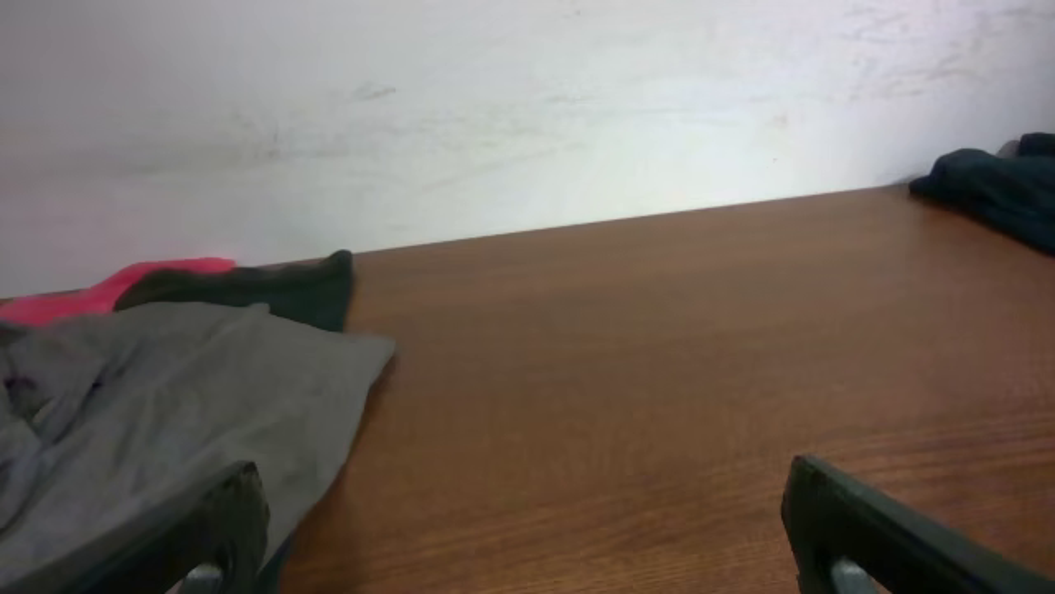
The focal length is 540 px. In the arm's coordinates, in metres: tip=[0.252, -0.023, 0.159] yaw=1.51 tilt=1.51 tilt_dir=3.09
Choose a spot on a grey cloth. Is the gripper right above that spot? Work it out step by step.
Grey cloth: at (162, 390)
Going straight down, the gripper lands: below the picture
Error right in the picture: about -0.240 m
Error up in the picture: about 0.195 m
Picture right, in the arm's axes = (cos(yaw), sin(yaw)) = (cos(1.51), sin(1.51)) = (0.061, 0.998)
Picture up, in the arm's axes = (-sin(yaw), cos(yaw)) = (-0.998, 0.061)
Move = error right * picture right + error up * picture up = -0.240 * (0.061, 0.998) + 0.195 * (-0.998, 0.061) = (-0.209, -0.228) m
New position = tip + move = (0.252, -0.023) + (-0.209, -0.228) = (0.043, -0.251) m
Length of the move = sqrt((-0.209)^2 + (-0.228)^2) = 0.309 m
Lined up (within 0.02 m)? 0.309 >= 0.02, so no
